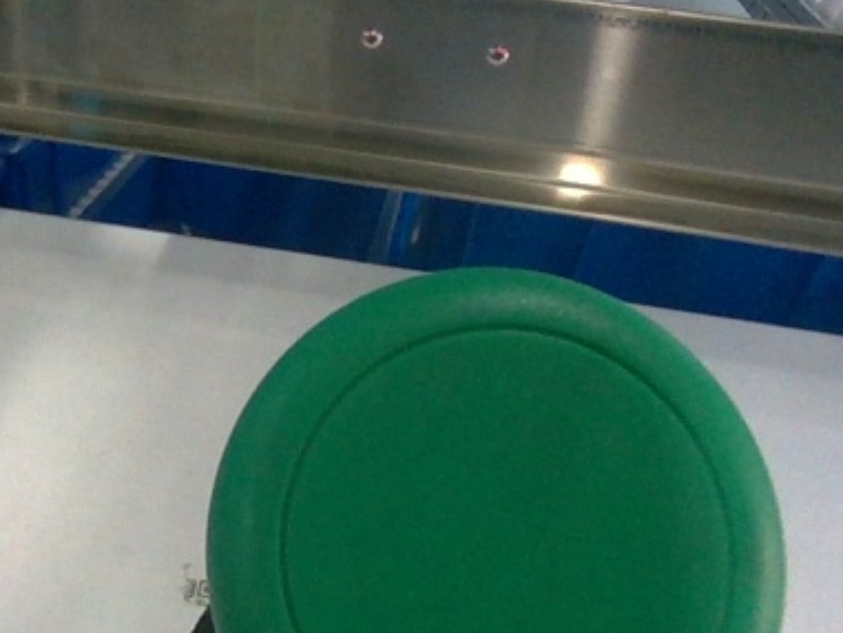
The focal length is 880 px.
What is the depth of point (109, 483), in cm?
40.1
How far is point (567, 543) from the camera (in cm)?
6.0
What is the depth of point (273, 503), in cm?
6.2
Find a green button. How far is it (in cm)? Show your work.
Location: (496, 558)
Endpoints: (206, 562), (784, 562)
Size in pixels = 784 - 206 = 578 px
Physical size: about 4.1 cm
Distance from the camera = focal length * physical size / size in pixels = 880 * 4.1 / 578 = 6.2 cm
